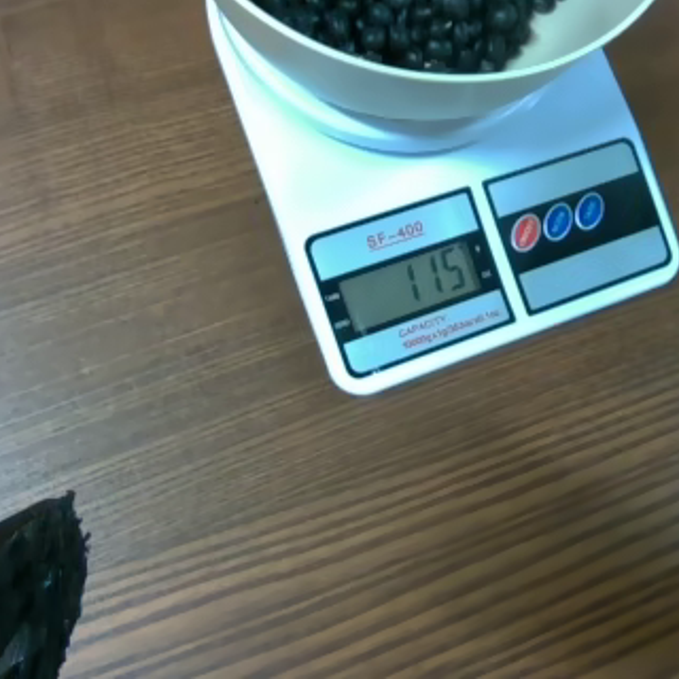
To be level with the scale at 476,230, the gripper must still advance 0.181 metres.
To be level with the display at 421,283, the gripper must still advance 0.167 metres.
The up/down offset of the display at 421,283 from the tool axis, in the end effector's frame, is 0.038 metres down.
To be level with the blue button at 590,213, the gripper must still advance 0.193 metres.
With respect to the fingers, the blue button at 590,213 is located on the right.
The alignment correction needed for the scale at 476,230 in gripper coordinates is 0.022 metres right and 0.022 metres down.
